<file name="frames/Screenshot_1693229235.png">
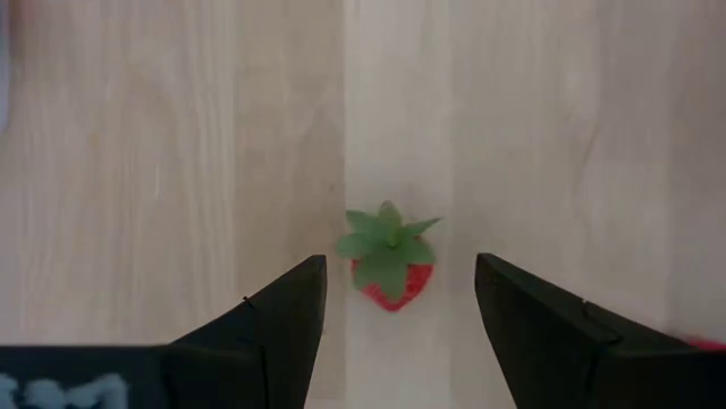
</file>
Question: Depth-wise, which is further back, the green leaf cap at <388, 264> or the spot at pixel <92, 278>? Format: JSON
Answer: {"result": "spot at pixel <92, 278>"}

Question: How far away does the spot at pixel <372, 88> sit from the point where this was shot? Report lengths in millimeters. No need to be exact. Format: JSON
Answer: {"result_mm": 160}

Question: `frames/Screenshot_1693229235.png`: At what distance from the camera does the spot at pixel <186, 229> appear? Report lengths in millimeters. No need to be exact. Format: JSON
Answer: {"result_mm": 162}

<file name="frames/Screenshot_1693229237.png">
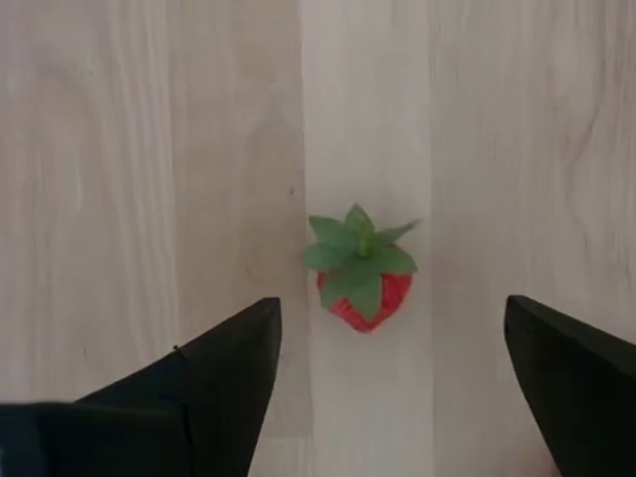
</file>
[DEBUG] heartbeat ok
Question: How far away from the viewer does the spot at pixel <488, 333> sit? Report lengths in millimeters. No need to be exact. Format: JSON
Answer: {"result_mm": 162}

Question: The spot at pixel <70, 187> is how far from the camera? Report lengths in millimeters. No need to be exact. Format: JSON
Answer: {"result_mm": 162}

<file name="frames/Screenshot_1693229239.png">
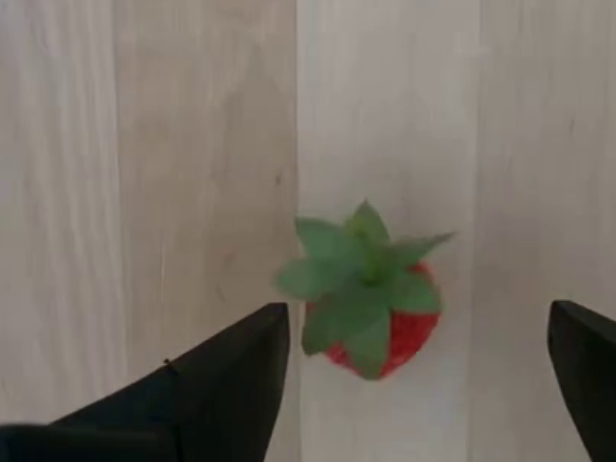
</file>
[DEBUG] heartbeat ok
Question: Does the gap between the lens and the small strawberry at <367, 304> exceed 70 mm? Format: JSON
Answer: {"result": true}

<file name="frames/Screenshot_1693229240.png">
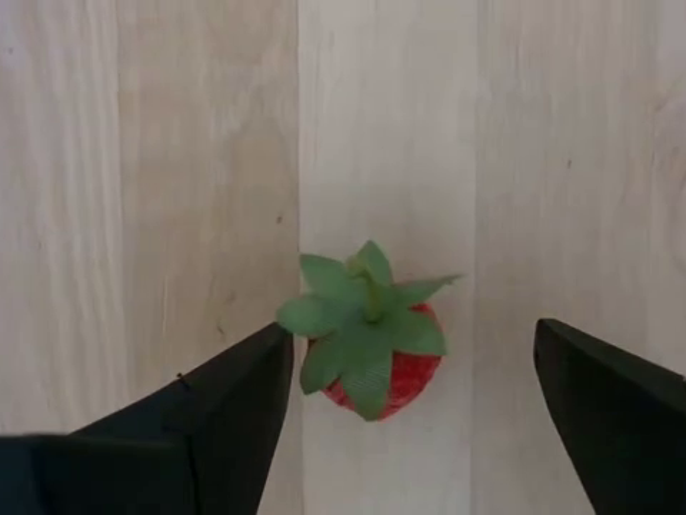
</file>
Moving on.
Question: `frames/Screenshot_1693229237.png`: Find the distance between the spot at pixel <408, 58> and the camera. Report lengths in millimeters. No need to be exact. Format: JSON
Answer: {"result_mm": 155}

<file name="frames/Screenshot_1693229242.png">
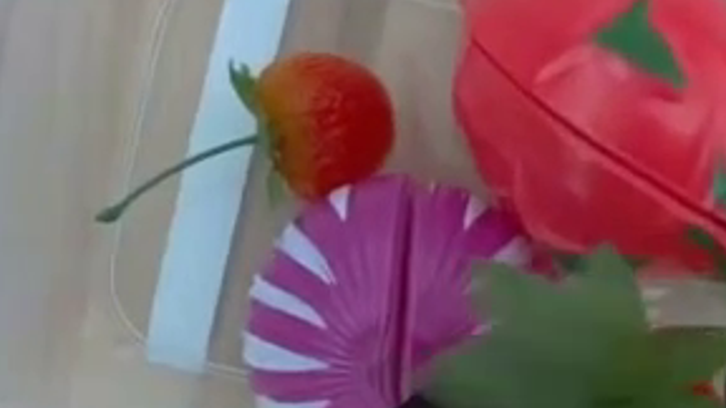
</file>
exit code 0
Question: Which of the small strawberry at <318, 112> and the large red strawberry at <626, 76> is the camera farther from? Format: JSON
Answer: {"result": "small strawberry"}

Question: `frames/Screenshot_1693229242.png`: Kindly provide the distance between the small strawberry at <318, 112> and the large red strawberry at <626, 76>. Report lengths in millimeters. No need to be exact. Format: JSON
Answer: {"result_mm": 55}

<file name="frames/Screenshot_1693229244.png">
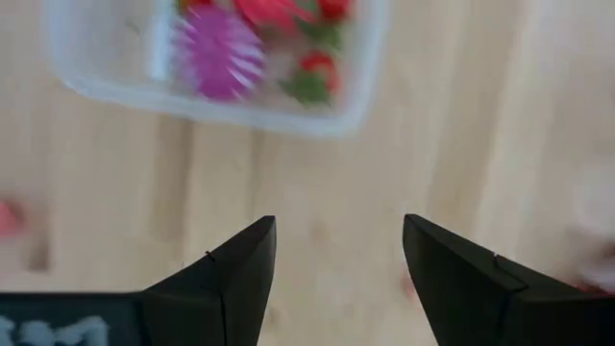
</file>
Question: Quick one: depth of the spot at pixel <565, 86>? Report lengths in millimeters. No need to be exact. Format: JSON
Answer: {"result_mm": 251}

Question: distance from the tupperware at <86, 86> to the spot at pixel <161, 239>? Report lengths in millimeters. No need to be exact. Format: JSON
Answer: {"result_mm": 117}

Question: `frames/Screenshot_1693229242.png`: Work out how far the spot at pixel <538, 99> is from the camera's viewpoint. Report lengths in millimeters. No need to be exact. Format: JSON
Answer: {"result_mm": 108}

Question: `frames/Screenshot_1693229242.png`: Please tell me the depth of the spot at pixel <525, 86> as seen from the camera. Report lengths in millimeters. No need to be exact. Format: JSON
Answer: {"result_mm": 110}

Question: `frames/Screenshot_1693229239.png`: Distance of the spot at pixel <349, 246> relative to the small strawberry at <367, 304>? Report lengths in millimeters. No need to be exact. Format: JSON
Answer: {"result_mm": 19}

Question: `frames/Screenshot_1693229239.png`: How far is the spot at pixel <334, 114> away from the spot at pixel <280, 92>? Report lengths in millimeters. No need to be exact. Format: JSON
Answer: {"result_mm": 15}

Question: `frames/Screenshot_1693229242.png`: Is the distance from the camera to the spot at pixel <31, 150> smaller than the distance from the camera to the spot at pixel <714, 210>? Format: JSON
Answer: {"result": false}

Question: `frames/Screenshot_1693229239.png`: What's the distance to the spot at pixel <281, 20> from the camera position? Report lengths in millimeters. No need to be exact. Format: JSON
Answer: {"result_mm": 130}

